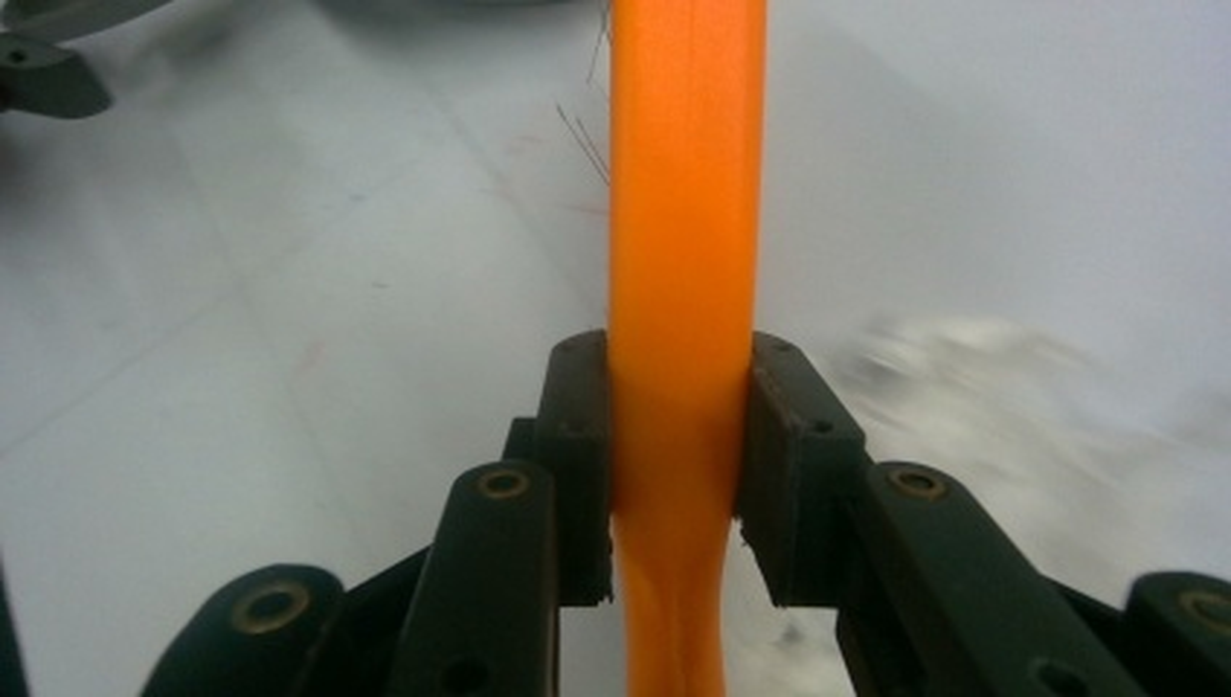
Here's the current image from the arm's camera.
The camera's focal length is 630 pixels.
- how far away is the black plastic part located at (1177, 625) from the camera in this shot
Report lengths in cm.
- 6.7 centimetres
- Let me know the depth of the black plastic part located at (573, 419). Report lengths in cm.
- 9.8 centimetres
